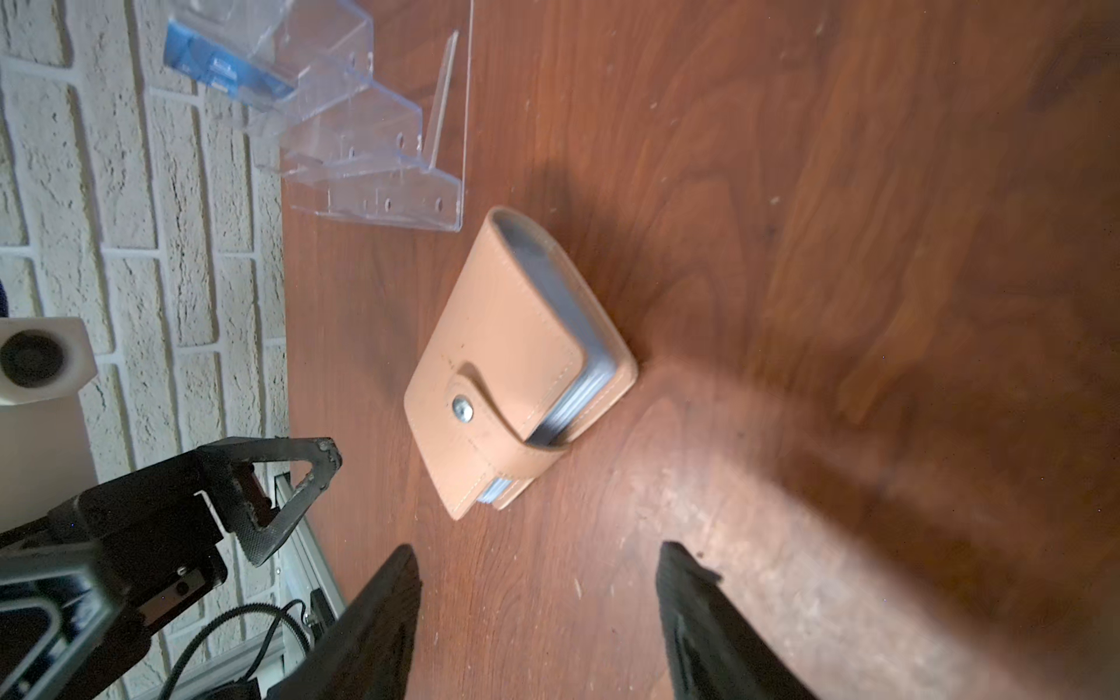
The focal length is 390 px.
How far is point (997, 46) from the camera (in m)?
0.071
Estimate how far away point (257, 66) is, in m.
0.213
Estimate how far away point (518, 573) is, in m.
0.190
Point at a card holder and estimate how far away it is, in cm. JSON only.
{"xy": [503, 358], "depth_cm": 13.3}
